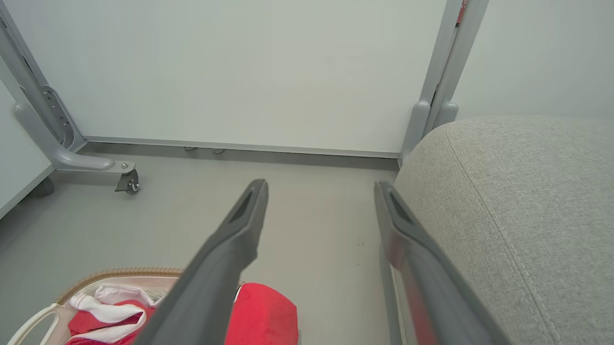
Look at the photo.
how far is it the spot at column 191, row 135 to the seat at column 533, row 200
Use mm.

743 mm

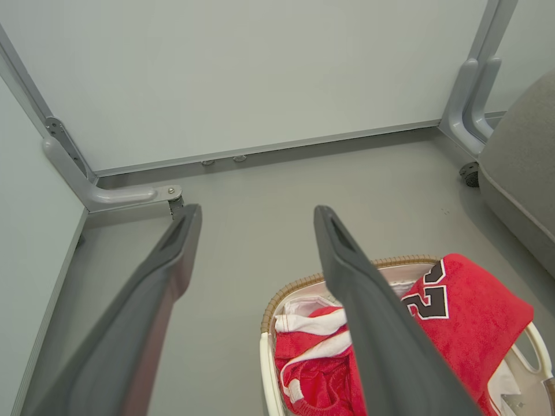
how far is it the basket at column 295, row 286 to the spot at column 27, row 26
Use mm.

623 mm

